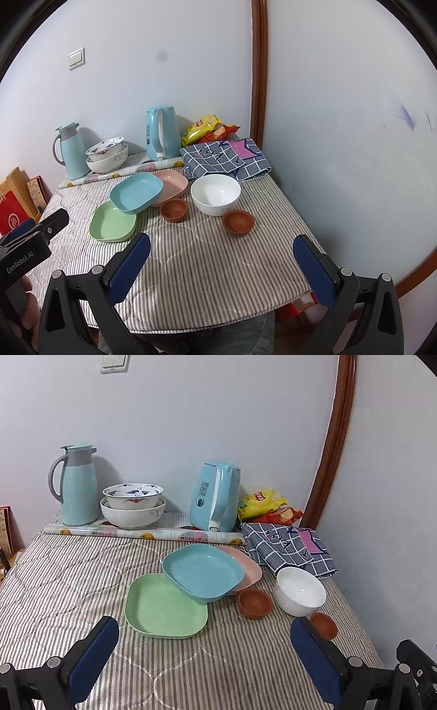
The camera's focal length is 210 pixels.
Depth to the green plate at x=166, y=606, please. Roughly is fine.
about 0.35 m
Estimate how far the striped bench at x=174, y=678 lies from the green plate at x=166, y=606 in the physical scene. Roughly is fine.
about 0.14 m
Which is the more faraway one, the blue plate at x=203, y=573 or pixel x=204, y=525?
pixel x=204, y=525
How far away from the viewer does the striped bench at x=174, y=678 sit? Roughly is fine.
about 0.24 m
Less than 0.26 m from the camera: is that where pixel x=319, y=590 is? Reply YES or NO.
NO
Pixel x=283, y=650 from the blue plate at x=203, y=573, distance? Roughly is fine.
about 0.22 m
what is distance between pixel x=47, y=552 and pixel x=93, y=600
Roughly is fine.
about 0.23 m
please estimate depth for pixel x=47, y=573
Roughly is fine.
about 0.34 m
